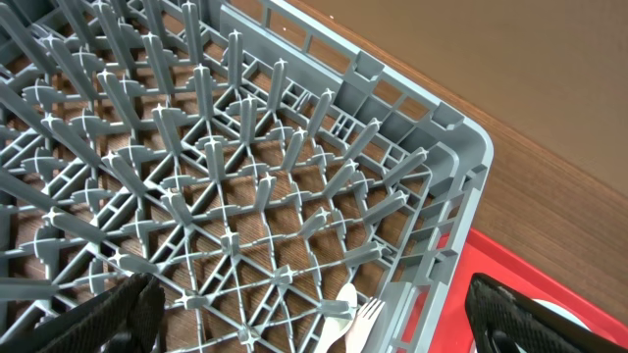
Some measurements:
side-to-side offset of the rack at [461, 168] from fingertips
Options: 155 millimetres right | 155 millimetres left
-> 155 millimetres right
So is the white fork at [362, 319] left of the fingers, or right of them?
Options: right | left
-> right
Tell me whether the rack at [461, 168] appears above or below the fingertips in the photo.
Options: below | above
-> above
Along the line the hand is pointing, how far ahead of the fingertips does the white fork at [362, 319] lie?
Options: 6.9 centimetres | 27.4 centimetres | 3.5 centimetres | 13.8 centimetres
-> 13.8 centimetres
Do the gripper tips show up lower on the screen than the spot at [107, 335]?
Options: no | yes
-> no
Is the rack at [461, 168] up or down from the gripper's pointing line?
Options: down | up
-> down
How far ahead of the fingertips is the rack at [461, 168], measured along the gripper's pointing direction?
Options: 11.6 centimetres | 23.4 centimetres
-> 23.4 centimetres
